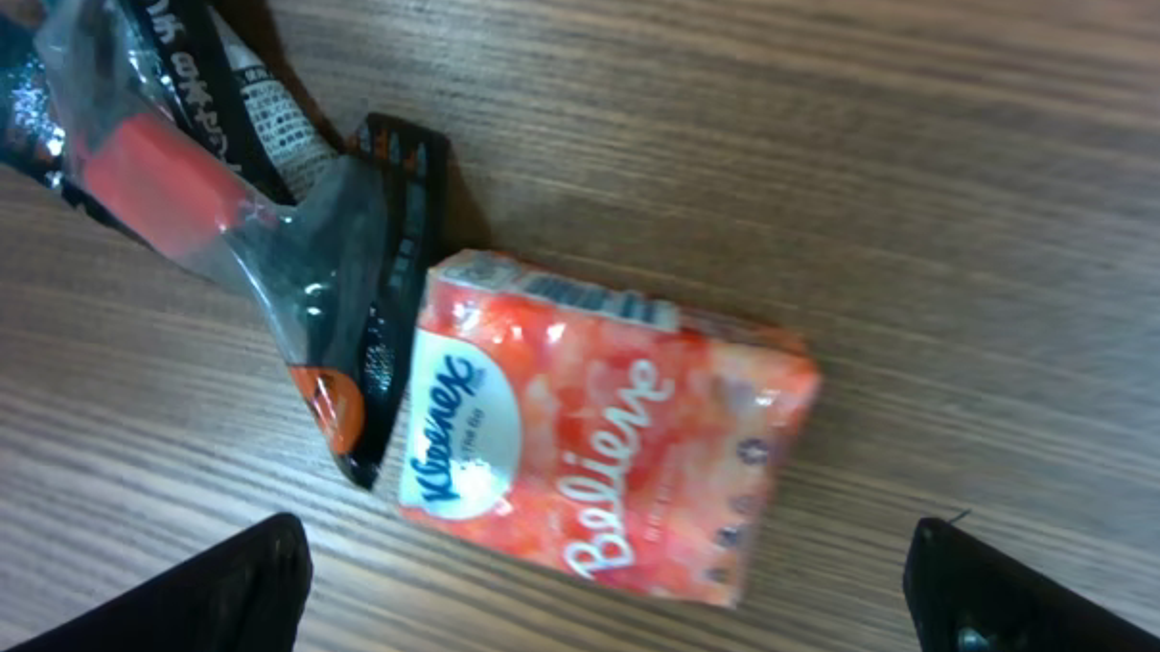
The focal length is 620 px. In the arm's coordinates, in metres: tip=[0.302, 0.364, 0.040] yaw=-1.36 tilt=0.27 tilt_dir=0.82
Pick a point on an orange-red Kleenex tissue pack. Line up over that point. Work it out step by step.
Orange-red Kleenex tissue pack: at (604, 445)
Where the gripper would land: (622, 491)
Error right in the image ≈ -0.003 m
Error up in the image ≈ 0.009 m
Image right, in the arm's axes = (cos(yaw), sin(yaw)) = (cos(-1.36), sin(-1.36)) = (0.209, -0.978)
Image up, in the arm's axes = (-sin(yaw), cos(yaw)) = (0.978, 0.209)
Move = error right · image right + error up · image up = -0.003 · (0.209, -0.978) + 0.009 · (0.978, 0.209) = (0.008, 0.005) m
New position = tip + move = (0.302, 0.364) + (0.008, 0.005) = (0.310, 0.369) m
Distance to move = √(0.008² + 0.005²) = 0.009 m
Lined up to begin with (within 0.02 m)? 0.009 < 0.02, so yes
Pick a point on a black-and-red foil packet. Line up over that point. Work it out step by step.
Black-and-red foil packet: at (213, 150)
Where the gripper would land: (622, 491)
Error right in the image ≈ -0.084 m
Error up in the image ≈ 0.061 m
Image right, in the arm's axes = (cos(yaw), sin(yaw)) = (cos(-1.36), sin(-1.36)) = (0.209, -0.978)
Image up, in the arm's axes = (-sin(yaw), cos(yaw)) = (0.978, 0.209)
Move = error right · image right + error up · image up = -0.084 · (0.209, -0.978) + 0.061 · (0.978, 0.209) = (0.042, 0.095) m
New position = tip + move = (0.302, 0.364) + (0.042, 0.095) = (0.344, 0.459) m
Distance to move = √(0.042² + 0.095²) = 0.104 m
Lined up to begin with (within 0.02 m)? 0.104 ≥ 0.02, so no
